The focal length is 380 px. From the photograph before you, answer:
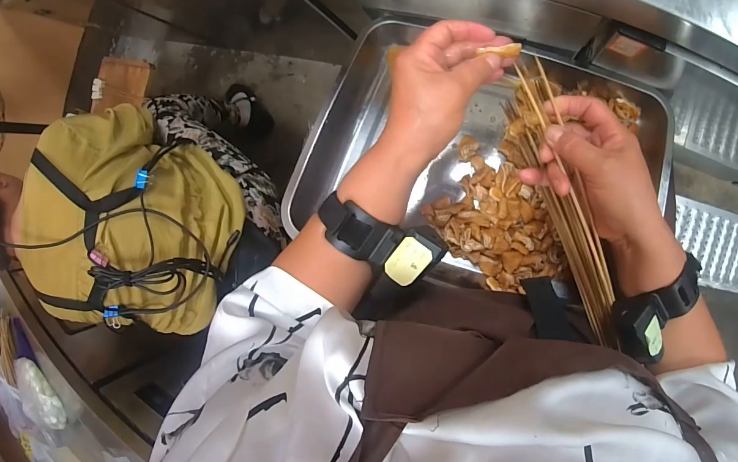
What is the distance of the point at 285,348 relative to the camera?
270 millimetres

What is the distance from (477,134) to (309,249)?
0.24 metres

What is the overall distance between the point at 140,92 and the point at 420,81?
974mm

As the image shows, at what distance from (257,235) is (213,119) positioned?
1.439ft

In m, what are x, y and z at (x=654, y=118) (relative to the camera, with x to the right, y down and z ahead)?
(0.321, -0.124, 0.325)

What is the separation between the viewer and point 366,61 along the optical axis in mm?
421

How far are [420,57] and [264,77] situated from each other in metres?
1.02

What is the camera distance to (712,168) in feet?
2.44

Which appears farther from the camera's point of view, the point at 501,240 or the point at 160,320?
the point at 160,320

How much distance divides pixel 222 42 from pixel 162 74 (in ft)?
1.51

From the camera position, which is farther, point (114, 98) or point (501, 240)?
point (114, 98)

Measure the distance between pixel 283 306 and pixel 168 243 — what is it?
38.4 cm

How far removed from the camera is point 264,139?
3.729 feet

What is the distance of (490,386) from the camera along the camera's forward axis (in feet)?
0.58

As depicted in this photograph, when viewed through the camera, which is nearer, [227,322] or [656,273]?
[656,273]

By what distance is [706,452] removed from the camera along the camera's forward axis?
0.427ft

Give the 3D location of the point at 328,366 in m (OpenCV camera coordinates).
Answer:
(-0.025, 0.074, 0.198)

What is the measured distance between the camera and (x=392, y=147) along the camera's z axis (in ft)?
0.89

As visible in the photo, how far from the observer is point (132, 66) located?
0.88 m

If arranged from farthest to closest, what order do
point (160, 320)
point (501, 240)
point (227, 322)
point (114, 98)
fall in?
point (114, 98), point (160, 320), point (501, 240), point (227, 322)

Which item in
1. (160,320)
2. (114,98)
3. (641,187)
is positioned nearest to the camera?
(641,187)

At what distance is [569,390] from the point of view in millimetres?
163

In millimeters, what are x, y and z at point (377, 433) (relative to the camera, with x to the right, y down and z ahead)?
(-1, 101, 170)
